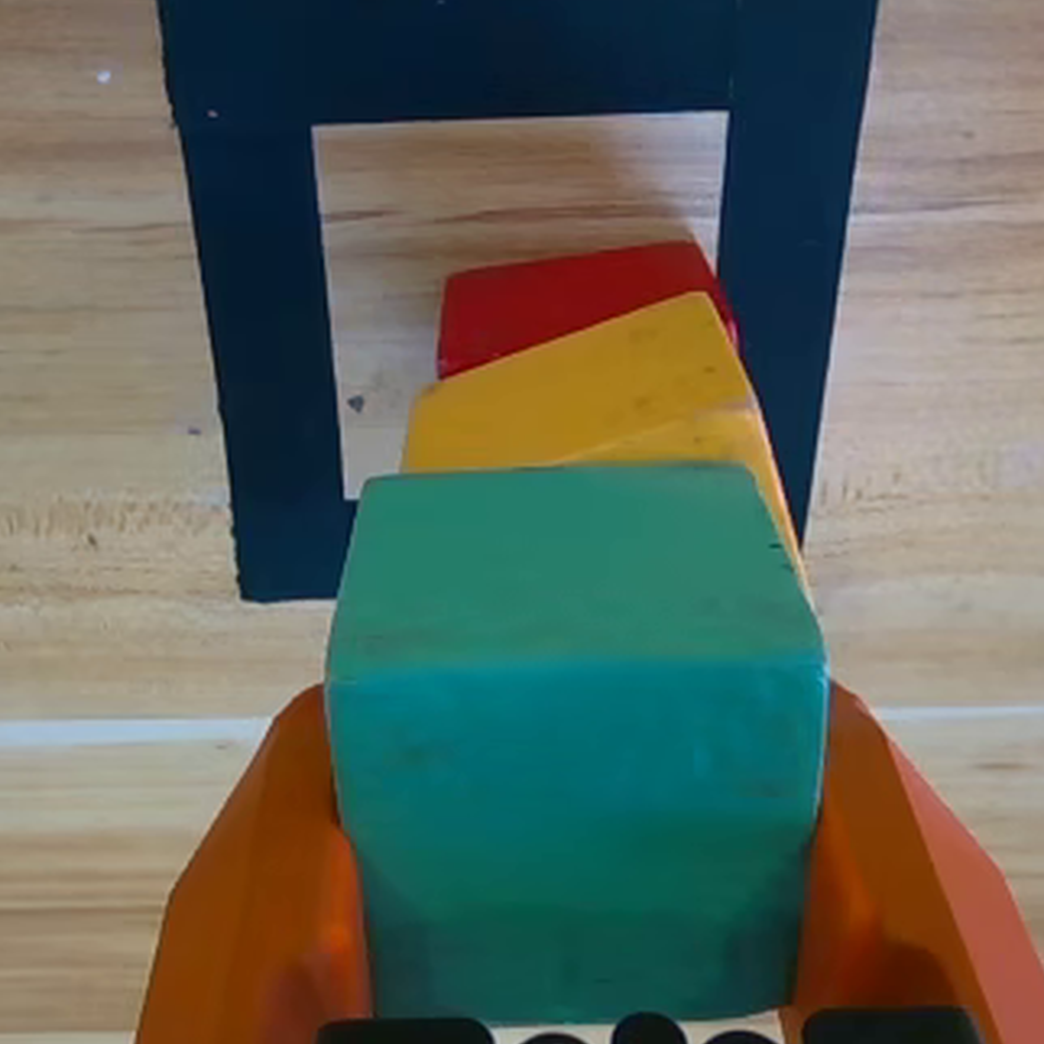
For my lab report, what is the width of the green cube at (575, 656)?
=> 40 millimeters
